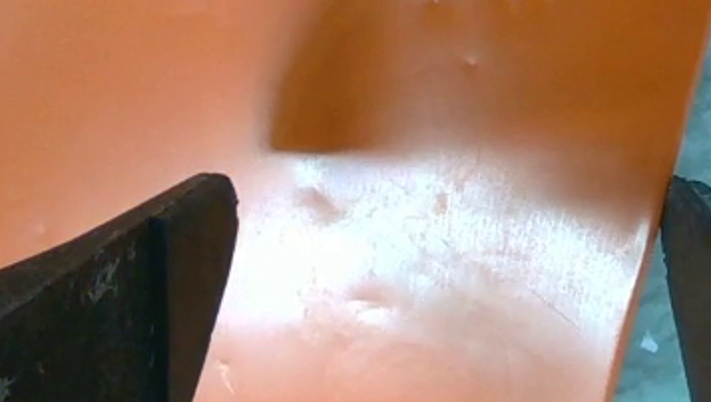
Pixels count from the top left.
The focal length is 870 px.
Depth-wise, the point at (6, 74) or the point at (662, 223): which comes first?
point at (662, 223)

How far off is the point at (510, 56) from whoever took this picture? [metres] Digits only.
0.141

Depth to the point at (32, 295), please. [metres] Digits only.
0.097

